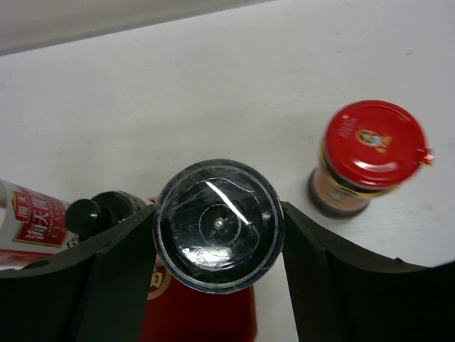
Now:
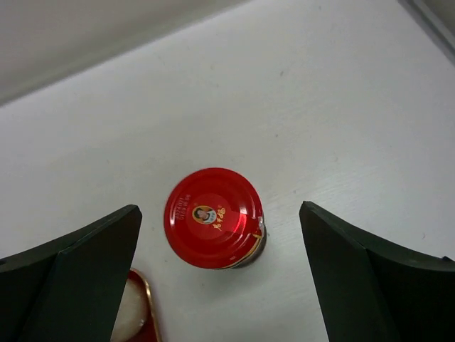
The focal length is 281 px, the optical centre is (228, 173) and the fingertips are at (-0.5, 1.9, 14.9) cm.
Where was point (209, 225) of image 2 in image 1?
[371, 147]
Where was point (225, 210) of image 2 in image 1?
[393, 140]
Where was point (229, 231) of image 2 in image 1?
[392, 157]
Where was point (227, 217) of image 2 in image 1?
[394, 146]
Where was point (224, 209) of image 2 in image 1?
[392, 139]
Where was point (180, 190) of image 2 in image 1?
[349, 111]
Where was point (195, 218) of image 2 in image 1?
[357, 138]
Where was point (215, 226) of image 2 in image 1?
[378, 149]
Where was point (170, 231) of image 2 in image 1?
[329, 140]
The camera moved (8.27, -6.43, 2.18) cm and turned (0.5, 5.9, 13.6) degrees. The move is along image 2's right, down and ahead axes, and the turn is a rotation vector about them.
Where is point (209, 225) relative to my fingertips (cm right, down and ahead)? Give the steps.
Same point in image 1: (371, 147)
Lens distortion: small
Corrected for the turn = (371, 147) rotated by (-0.5, -5.9, -13.6) degrees = (327, 122)
Parallax in x = 327 - 209 = 118 px
Pixels from centre = 327 - 228 = 99 px
Depth = (focal length * move right - pixels from centre * move ahead) / parallax = (281 * 8.27 - 99 * 2.18) / 118 = (2323.87 - 215.82) / 118 = 2108.05 / 118 = 17.9 cm
Right of the camera = (x - centre x) * depth / focal length = (209 - 228) * 17.9 / 281 = -1.2 cm
Down from the camera = (y - centre y) * depth / focal length = (225 - 173) * 17.9 / 281 = 3.3 cm
Offset = (right, down, depth) - fingertips = (-1.2, 3.3, 17.9) - (-0.5, 1.9, 14.9) = (-0.7, 1.4, 3.0) cm
Between the fingers? no
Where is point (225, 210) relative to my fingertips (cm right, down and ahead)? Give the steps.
Same point in image 1: (393, 140)
Lens distortion: small
Corrected for the turn = (393, 140) rotated by (-0.5, -5.9, -13.6) degrees = (345, 111)
Parallax in x = 345 - 225 = 120 px
Pixels from centre = 345 - 228 = 117 px
Depth = (focal length * move right - pixels from centre * move ahead) / parallax = (281 * 8.27 - 117 * 2.18) / 120 = (2323.87 - 255.06) / 120 = 2068.81 / 120 = 17.2 cm
Right of the camera = (x - centre x) * depth / focal length = (225 - 228) * 17.2 / 281 = -0.2 cm
Down from the camera = (y - centre y) * depth / focal length = (210 - 173) * 17.2 / 281 = 2.3 cm
Offset = (right, down, depth) - fingertips = (-0.2, 2.3, 17.2) - (-0.5, 1.9, 14.9) = (0.3, 0.4, 2.3) cm
Between the fingers? no
